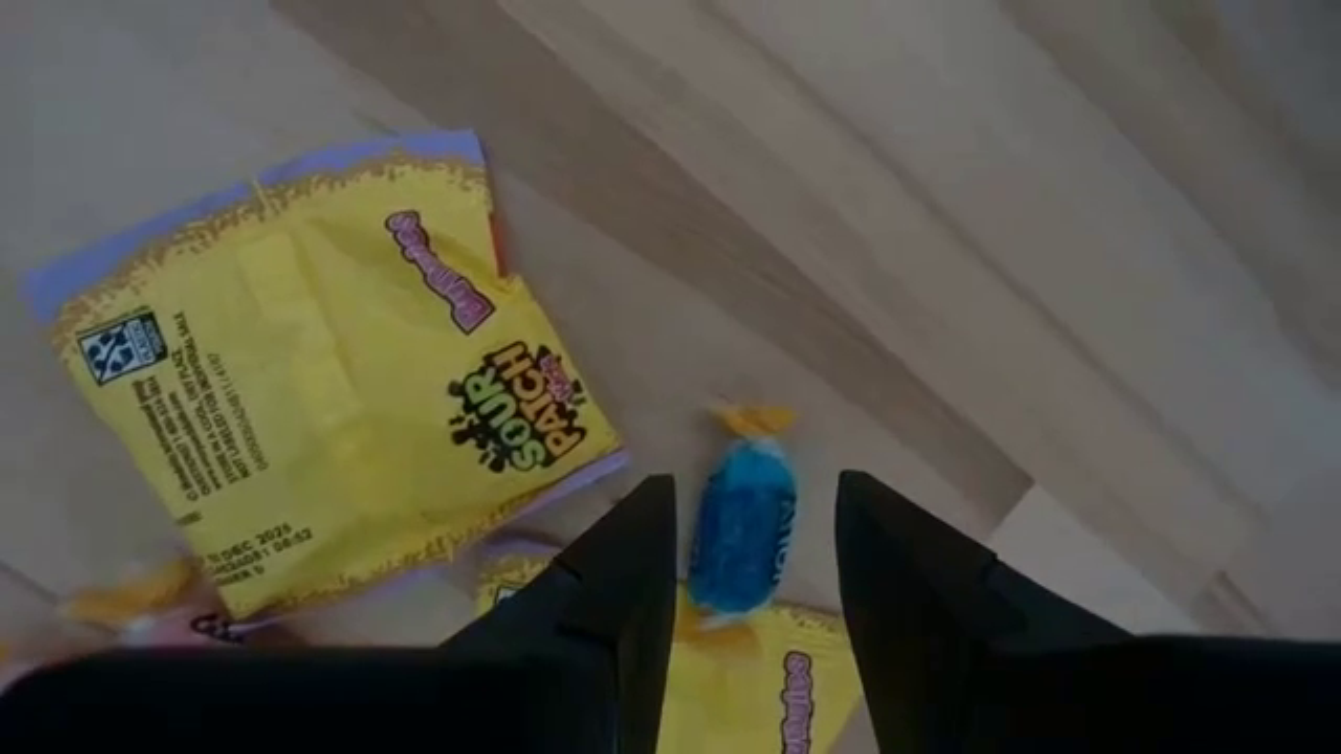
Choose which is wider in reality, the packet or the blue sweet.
the packet
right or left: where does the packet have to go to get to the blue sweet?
right
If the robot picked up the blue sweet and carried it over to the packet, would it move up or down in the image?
up
